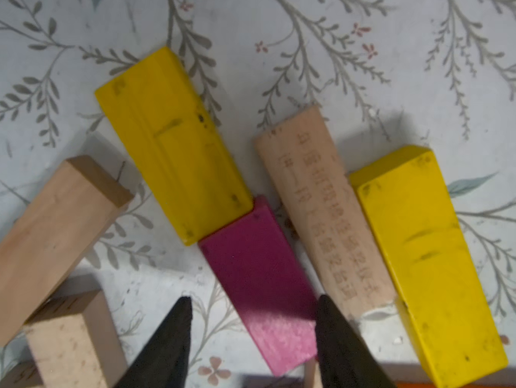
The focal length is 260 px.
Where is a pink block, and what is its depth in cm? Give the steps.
Location: (249, 255)
Edges: (232, 223), (309, 358)
Size in pixels = √((309 - 232)² + (358 - 223)²) = 155 px
Actual size ≈ 5.9 cm
Depth = focal length × actual size / size in pixels = 260 × 5.9 / 155 = 9.9 cm
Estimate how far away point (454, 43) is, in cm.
9.4
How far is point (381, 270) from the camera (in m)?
0.095
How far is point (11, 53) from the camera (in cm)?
9.4
